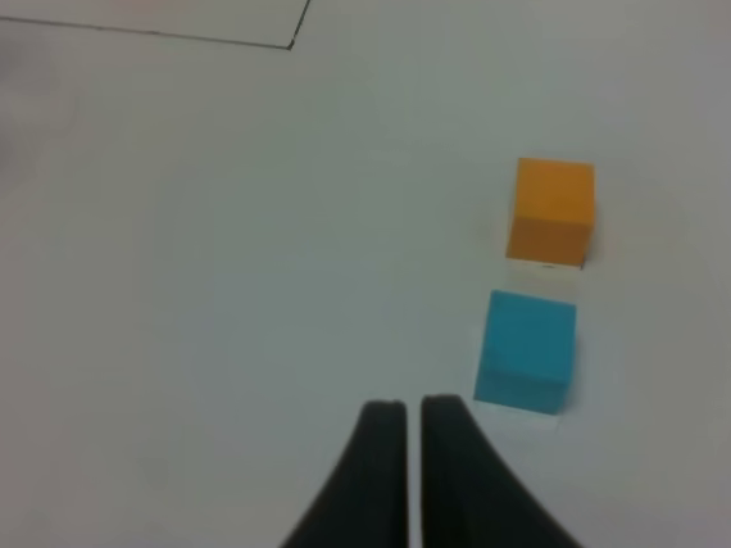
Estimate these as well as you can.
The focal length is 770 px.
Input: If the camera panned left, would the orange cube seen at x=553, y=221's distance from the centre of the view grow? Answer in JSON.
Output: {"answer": "yes"}
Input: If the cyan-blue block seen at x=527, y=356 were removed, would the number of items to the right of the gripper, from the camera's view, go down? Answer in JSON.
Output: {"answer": "yes"}
